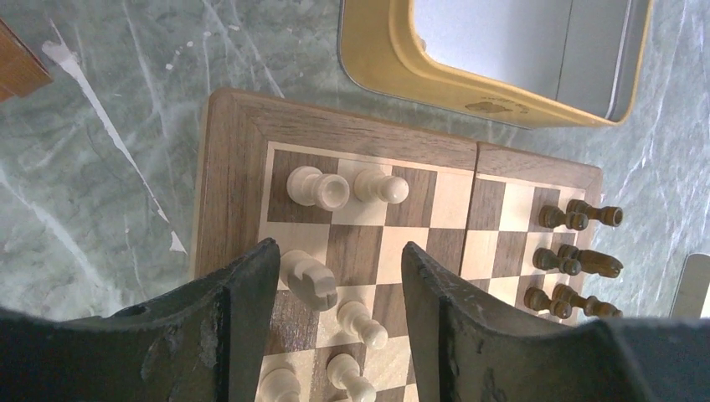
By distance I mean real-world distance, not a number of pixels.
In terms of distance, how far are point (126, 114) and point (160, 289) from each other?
0.076m

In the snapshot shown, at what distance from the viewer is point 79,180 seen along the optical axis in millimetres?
141

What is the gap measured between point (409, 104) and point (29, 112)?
0.173 m

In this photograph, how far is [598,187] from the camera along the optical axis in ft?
0.919

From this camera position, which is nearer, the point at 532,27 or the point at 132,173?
the point at 132,173

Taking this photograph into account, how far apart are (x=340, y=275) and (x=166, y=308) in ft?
0.342

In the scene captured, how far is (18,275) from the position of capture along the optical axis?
0.136m

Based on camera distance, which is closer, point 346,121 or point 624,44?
point 346,121

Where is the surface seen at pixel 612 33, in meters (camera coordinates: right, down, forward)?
(0.172, -0.113, 0.238)

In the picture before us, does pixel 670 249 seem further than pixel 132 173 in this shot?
Yes

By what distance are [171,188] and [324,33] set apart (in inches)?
4.15

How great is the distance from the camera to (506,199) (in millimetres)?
227

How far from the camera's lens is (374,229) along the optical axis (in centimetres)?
18.1

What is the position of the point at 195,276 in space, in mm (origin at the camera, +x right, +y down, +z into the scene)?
(-64, 30, 145)

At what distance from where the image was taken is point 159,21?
0.480 feet

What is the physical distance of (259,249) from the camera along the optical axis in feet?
0.421

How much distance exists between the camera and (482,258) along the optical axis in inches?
8.79

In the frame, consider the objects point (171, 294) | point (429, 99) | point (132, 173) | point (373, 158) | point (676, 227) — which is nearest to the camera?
point (171, 294)

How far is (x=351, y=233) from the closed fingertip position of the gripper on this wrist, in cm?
2.6

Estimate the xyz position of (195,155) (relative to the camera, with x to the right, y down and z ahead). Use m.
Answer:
(-0.070, -0.021, 0.160)

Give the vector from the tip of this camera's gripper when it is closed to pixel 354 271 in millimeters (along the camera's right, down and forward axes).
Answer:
(6, 16, 30)

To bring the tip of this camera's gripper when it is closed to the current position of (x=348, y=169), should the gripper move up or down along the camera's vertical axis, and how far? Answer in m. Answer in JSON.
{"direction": "up", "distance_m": 0.033}

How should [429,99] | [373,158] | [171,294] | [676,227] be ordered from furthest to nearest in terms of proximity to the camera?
[676,227]
[429,99]
[373,158]
[171,294]

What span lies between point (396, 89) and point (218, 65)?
0.285 ft

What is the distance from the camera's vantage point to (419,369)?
11.0cm

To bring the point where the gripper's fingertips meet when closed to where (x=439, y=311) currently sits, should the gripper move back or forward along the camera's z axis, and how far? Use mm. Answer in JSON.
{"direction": "back", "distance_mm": 66}

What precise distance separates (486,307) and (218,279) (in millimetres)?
69
